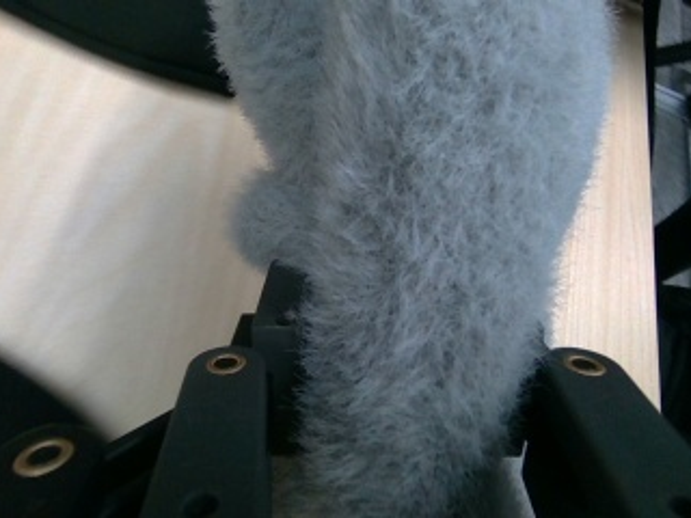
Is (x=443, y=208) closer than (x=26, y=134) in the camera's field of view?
Yes

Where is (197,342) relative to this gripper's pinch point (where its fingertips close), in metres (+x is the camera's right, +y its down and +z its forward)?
(-0.062, 0.023, 0.058)

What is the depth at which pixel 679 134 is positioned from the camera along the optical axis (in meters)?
1.326

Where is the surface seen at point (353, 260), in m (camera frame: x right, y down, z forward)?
(0.001, 0.000, 0.071)

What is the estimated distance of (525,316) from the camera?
2.84 inches

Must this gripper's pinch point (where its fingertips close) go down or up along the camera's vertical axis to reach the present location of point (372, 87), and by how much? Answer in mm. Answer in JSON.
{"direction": "up", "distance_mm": 32}

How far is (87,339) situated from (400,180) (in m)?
0.142

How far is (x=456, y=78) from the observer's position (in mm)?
64

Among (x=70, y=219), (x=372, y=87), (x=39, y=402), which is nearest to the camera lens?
(x=372, y=87)

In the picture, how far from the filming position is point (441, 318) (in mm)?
69

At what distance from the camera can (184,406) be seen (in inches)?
2.47

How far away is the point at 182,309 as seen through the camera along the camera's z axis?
0.570 ft

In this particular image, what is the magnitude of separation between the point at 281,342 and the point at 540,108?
0.054 meters

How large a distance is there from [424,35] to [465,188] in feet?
0.069

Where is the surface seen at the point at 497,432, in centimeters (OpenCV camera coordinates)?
(2.4, 2.7, 7.4)

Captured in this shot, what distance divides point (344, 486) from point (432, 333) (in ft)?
0.095

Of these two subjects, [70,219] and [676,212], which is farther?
[676,212]

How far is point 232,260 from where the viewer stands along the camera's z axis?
18.5 centimetres

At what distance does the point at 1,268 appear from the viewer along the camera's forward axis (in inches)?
6.31

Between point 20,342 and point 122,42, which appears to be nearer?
point 20,342

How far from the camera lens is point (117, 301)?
168 mm

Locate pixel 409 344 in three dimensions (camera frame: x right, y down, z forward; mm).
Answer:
(9, 13, 69)

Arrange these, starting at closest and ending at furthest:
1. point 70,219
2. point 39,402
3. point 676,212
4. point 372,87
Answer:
point 372,87, point 39,402, point 70,219, point 676,212

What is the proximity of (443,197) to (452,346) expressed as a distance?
2.2cm

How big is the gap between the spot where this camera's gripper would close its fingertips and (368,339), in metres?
0.043

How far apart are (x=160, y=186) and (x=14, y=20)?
9.4 centimetres

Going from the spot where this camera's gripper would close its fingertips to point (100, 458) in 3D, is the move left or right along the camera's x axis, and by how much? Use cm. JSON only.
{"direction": "left", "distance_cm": 3.8}
